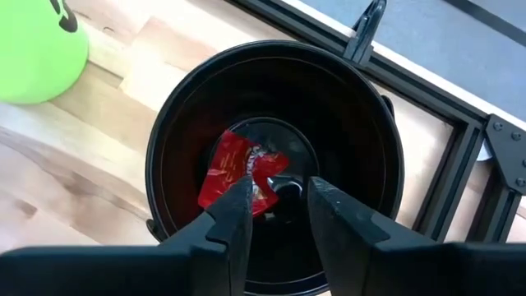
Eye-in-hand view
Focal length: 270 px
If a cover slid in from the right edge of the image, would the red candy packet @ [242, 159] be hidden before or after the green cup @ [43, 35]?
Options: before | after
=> before
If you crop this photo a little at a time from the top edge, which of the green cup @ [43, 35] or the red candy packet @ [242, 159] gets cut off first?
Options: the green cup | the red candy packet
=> the green cup
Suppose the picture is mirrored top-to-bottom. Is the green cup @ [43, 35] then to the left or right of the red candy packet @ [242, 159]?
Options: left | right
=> left
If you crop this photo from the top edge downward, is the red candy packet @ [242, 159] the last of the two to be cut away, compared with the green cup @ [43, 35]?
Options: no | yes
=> yes
